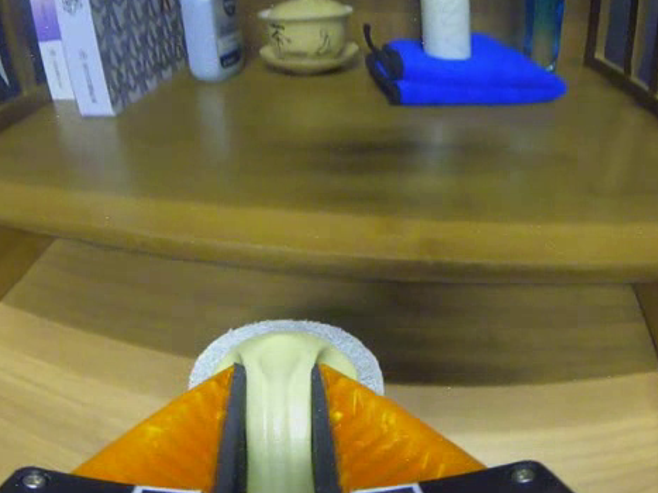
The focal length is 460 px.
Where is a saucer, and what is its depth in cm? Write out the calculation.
Location: (302, 65)
Opposite edges: (264, 59), (353, 58)
Apparent size = √((353 - 264)² + (59 - 58)²) = 89 px
Real size ≈ 7.5 cm
Distance = focal length · real size / apparent size = 460 · 7.5 / 89 = 38.8 cm
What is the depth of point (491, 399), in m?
0.207
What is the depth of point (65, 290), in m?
0.319
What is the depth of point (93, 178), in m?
0.248
